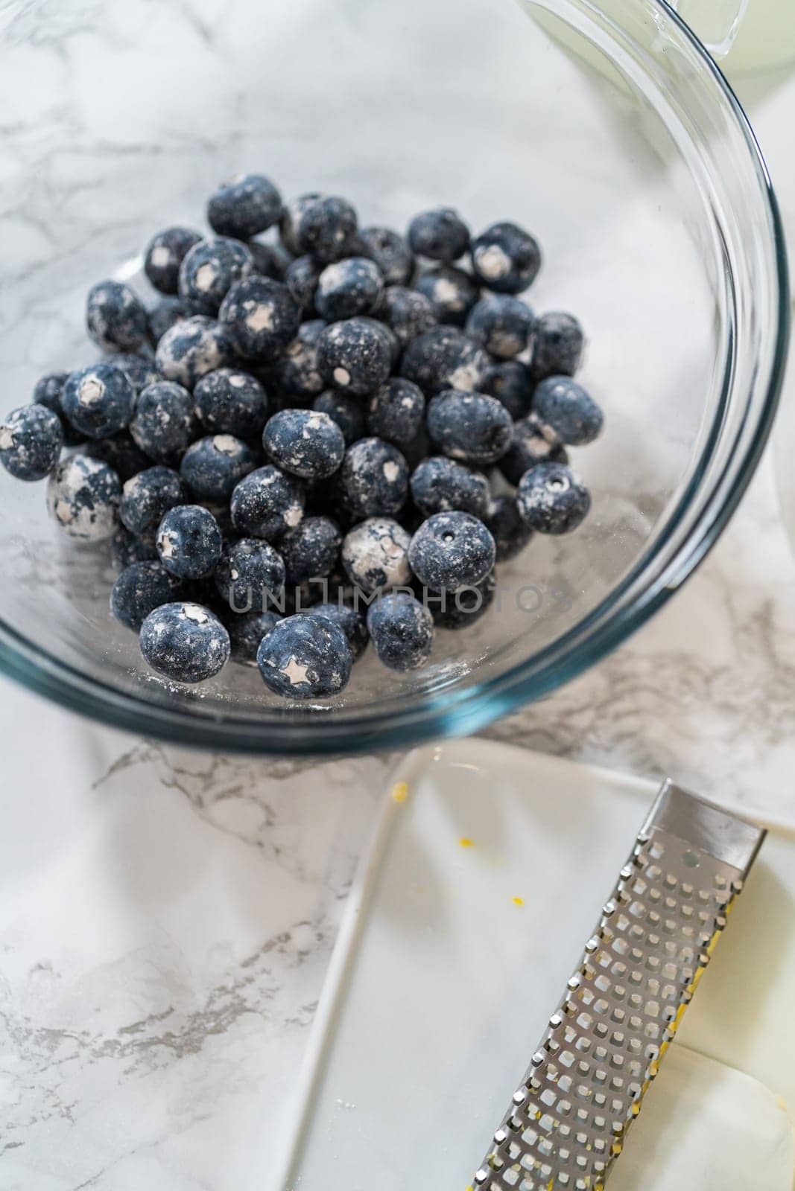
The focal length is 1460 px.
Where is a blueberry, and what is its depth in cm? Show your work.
Pixel: (305, 658)
Endpoints: (256, 659), (352, 656)
Apparent size = √((352 − 256)² + (659 − 656)²) = 96 px
True size ≈ 1.6 cm
Distance = focal length × true size / apparent size = 1460 × 1.6 / 96 = 24.3 cm
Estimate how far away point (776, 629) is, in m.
0.295
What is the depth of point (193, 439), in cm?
26.9
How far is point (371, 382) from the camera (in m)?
0.265
